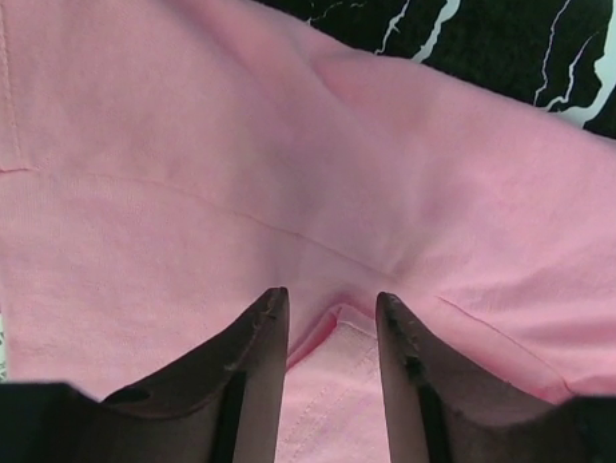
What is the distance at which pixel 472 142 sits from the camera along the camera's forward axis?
0.146 metres

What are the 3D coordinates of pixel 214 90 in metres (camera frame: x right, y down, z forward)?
(-0.024, -0.036, 0.136)

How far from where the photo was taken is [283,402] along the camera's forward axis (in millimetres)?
172

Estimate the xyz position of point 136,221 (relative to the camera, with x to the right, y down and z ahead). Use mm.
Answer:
(-48, -3, 149)

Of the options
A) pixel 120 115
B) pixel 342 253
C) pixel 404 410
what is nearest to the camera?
pixel 404 410

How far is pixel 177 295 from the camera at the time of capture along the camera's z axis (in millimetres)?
159

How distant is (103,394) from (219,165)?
0.085 m

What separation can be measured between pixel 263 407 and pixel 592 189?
0.114 metres

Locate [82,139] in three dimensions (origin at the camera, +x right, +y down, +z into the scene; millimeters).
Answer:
(-58, -24, 137)

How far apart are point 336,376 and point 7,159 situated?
0.369 ft

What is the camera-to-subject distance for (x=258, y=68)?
0.136 metres

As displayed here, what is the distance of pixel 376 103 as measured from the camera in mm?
141

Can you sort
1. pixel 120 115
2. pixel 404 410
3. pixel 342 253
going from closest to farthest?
pixel 404 410 → pixel 120 115 → pixel 342 253

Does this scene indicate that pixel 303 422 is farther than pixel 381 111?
Yes

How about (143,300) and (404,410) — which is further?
(143,300)

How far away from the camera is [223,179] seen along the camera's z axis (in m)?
0.146

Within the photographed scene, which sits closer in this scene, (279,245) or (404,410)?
(404,410)

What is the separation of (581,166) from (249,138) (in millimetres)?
97

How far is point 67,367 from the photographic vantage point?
0.168 metres

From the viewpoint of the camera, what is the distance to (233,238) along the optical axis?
0.153 metres

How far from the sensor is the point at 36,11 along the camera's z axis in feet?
0.413

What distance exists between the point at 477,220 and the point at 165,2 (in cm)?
10.4
